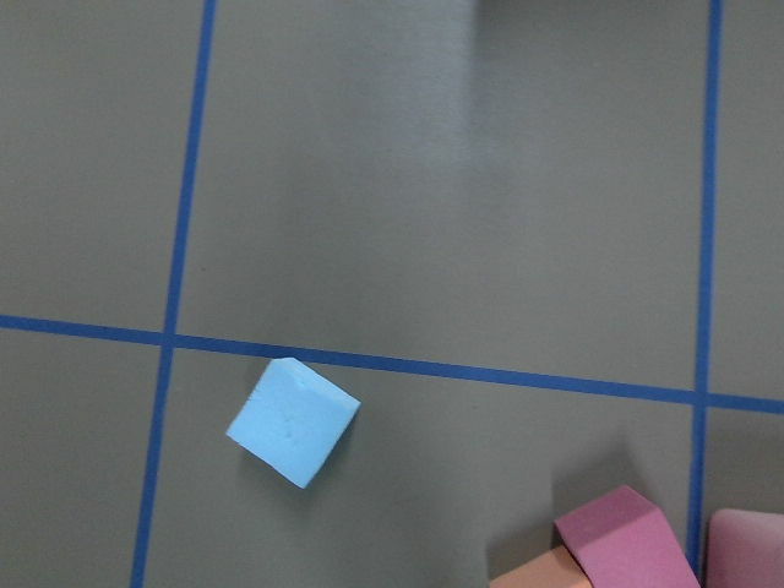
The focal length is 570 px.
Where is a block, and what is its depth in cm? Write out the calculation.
Location: (295, 415)
Edge pixels: (251, 393), (333, 446)
Apparent span = √((333 - 251)² + (446 - 393)²) = 98 px
Physical span ≈ 6.4 cm
Depth = focal length · physical span / apparent span = 570 · 6.4 / 98 = 37.2 cm
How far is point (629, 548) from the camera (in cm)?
34.6
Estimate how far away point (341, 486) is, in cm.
42.1
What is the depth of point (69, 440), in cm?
43.1
